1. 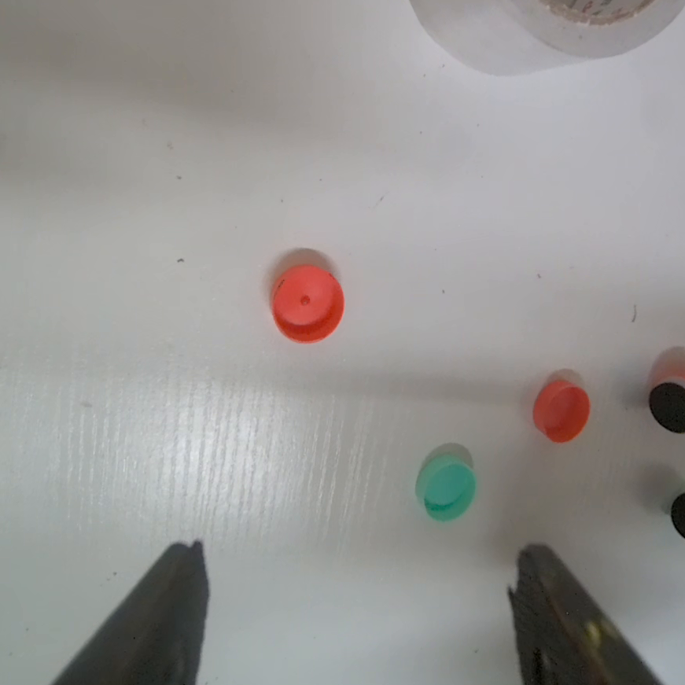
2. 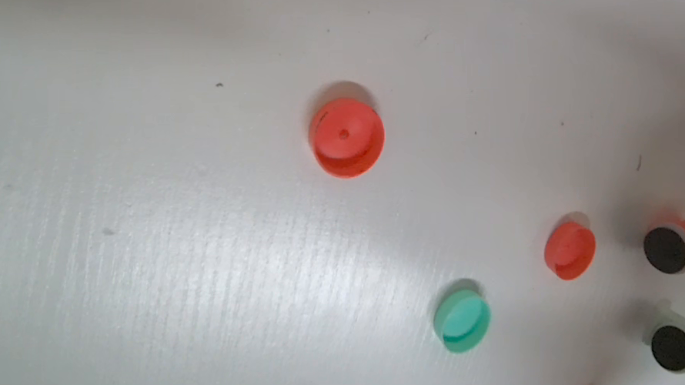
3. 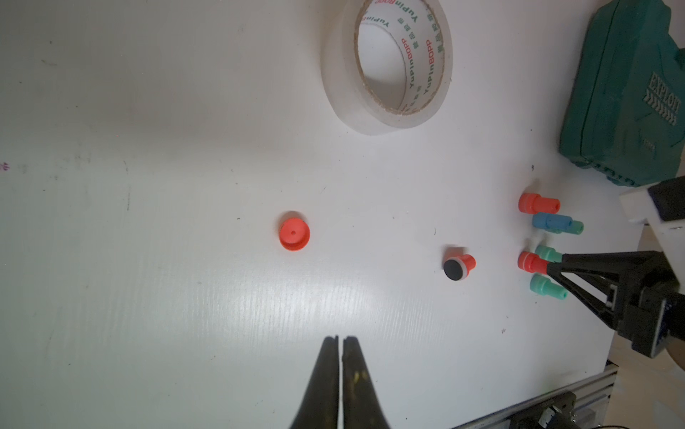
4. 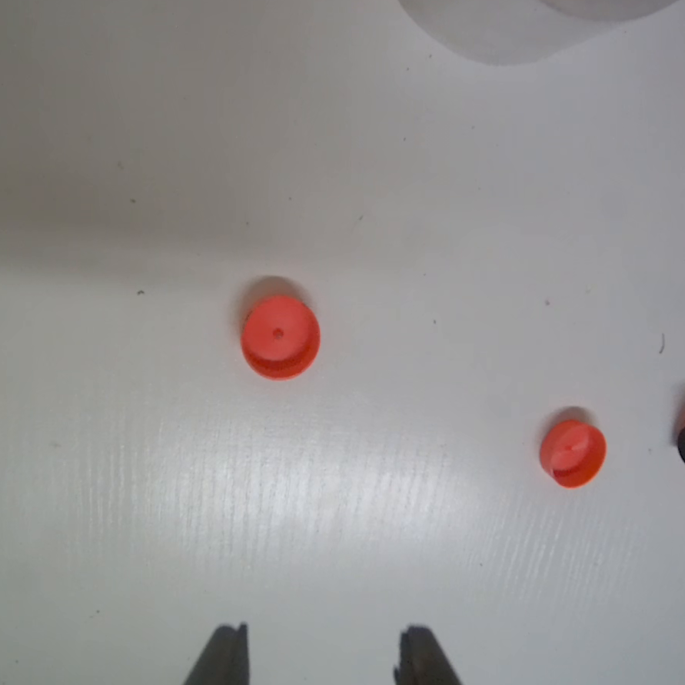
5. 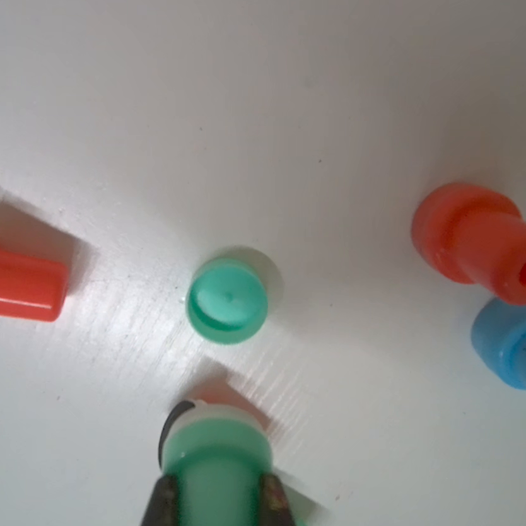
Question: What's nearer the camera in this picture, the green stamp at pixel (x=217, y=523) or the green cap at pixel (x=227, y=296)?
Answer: the green stamp

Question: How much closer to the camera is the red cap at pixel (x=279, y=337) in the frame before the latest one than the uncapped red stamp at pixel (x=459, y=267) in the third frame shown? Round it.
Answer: 10 centimeters

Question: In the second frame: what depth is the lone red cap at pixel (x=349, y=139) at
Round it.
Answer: 19 centimeters

